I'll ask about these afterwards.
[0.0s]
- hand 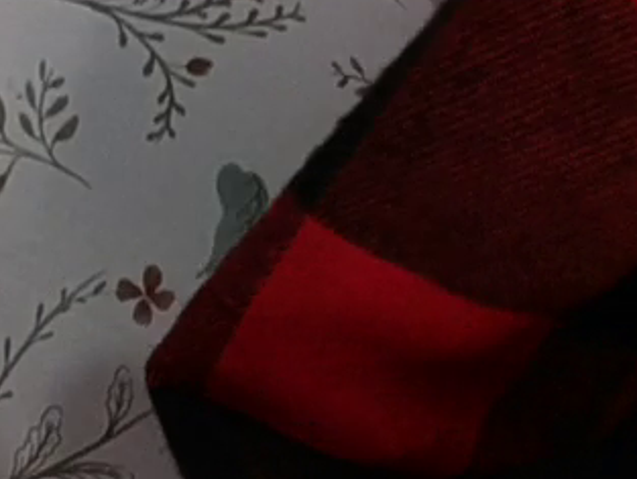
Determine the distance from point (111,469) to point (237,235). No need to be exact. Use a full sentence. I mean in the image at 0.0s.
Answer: The direct distance between point (111,469) and point (237,235) works out to 61 mm.
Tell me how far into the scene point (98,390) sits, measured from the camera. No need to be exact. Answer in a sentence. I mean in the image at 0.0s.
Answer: The distance from the camera to point (98,390) comes out to 145 mm.
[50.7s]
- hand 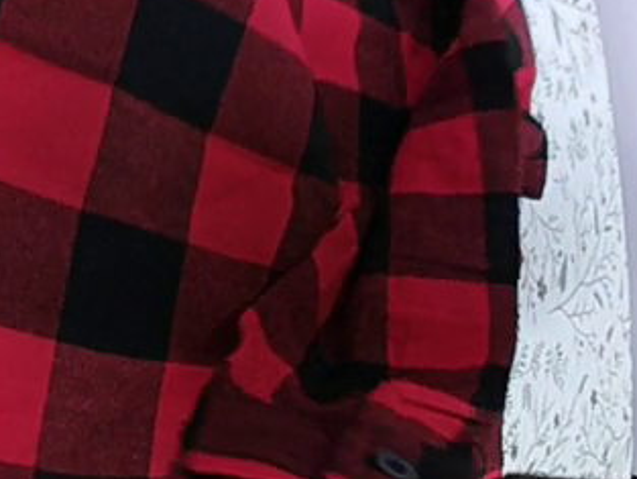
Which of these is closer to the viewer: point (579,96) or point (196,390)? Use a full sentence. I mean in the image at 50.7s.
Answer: When point (579,96) and point (196,390) are compared by distance to the camera, the closer is point (196,390).
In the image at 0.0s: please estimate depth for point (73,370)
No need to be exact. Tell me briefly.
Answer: The distance between the lens and point (73,370) is 144 mm.
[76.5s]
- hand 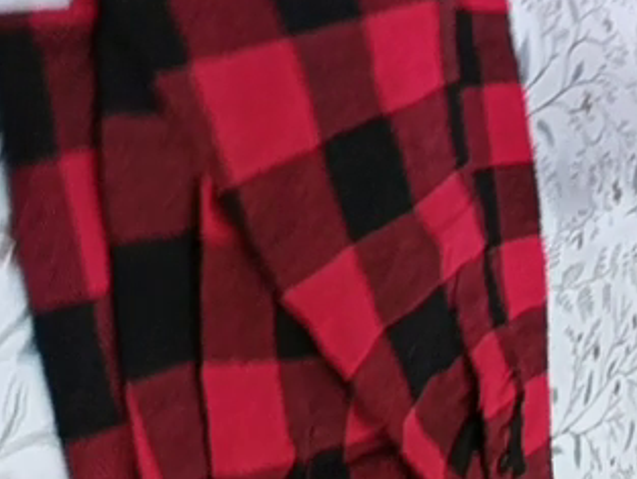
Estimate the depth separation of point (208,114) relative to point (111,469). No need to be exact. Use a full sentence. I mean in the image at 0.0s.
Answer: From the camera, point (208,114) is more distant than point (111,469) by 23 mm.
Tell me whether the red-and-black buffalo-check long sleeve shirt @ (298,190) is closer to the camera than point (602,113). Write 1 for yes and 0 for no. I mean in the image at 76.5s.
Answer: 1
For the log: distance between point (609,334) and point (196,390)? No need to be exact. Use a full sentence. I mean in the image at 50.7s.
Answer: Point (196,390) lies at a distance from point (609,334) of about 508 mm.
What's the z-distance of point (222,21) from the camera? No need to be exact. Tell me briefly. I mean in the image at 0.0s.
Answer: Along the camera's viewing axis, point (222,21) is 171 mm out.
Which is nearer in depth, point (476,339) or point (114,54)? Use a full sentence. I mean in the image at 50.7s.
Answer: Looking at point (476,339) and point (114,54), what sits nearer the lens is point (114,54).
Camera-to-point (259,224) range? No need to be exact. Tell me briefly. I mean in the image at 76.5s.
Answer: The z-distance from the camera to point (259,224) is 216 mm.
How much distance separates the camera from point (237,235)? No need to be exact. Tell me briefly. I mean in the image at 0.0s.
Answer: The camera is separated from point (237,235) by 162 mm.
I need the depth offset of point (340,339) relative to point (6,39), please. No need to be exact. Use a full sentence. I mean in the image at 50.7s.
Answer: The depth of point (340,339) exceeds that of point (6,39) by 106 mm.
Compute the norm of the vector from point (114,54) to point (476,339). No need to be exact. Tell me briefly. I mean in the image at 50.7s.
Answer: The distance of point (114,54) from point (476,339) is about 174 mm.
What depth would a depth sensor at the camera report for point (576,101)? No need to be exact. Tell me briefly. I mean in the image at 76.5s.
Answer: Point (576,101) lies at roughly 425 mm from the camera.
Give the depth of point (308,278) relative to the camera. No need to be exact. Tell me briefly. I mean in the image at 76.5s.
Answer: Along the camera's viewing axis, point (308,278) is 230 mm out.
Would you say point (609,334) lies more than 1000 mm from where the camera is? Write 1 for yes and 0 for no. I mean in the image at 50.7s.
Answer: 0
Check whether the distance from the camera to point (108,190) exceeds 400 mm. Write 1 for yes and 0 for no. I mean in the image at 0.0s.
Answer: 0
